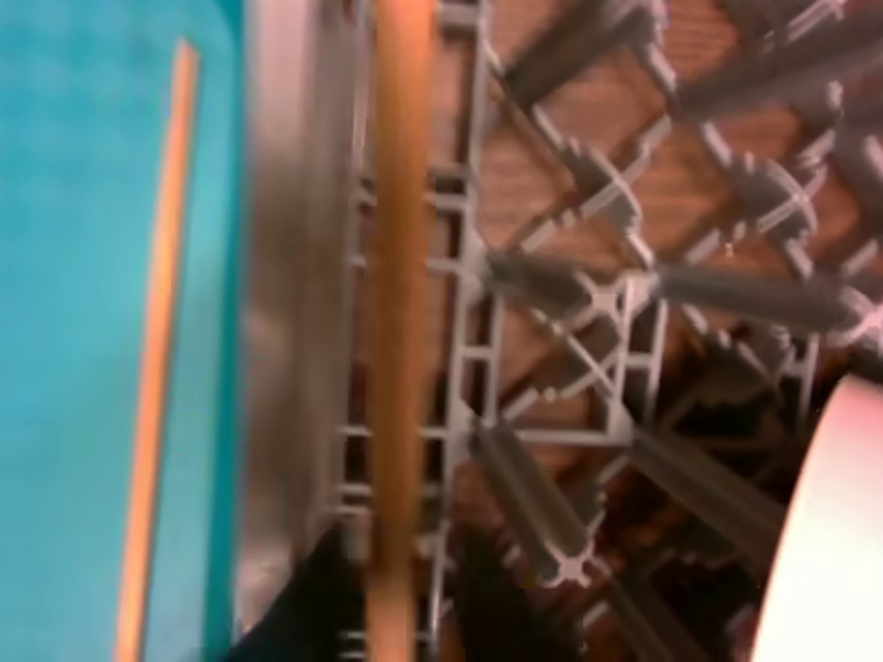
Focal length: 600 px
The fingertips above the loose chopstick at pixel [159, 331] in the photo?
No.
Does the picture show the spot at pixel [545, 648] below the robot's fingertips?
Yes.
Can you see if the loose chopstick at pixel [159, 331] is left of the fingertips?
Yes.
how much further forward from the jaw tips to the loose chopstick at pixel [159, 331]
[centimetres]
It's 9.8 cm.
